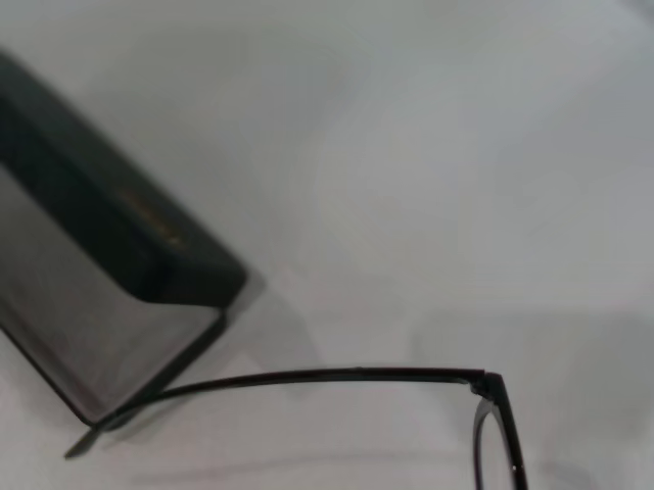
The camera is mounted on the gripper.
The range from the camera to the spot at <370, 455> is 28.0 cm.
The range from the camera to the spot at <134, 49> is 35.7 cm.
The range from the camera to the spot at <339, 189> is 32.2 cm.
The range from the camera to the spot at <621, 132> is 34.1 cm.
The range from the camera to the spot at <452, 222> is 31.5 cm.
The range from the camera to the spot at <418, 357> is 29.2 cm.
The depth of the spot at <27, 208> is 32.7 cm.
